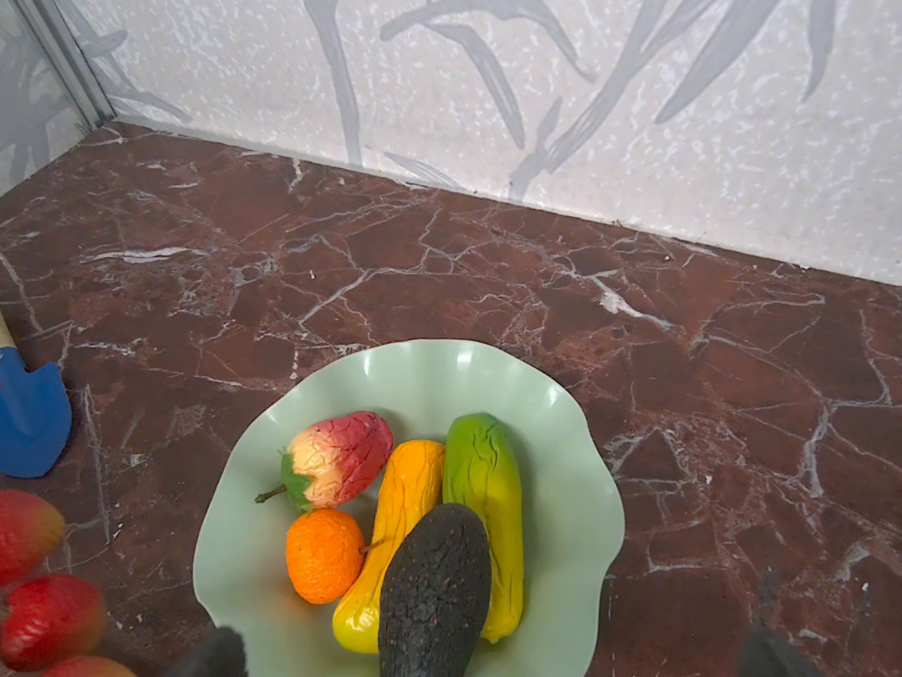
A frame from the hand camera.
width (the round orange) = 4.1 cm.
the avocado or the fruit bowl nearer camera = The avocado.
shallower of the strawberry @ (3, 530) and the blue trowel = The strawberry.
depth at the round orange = 28.8 cm.
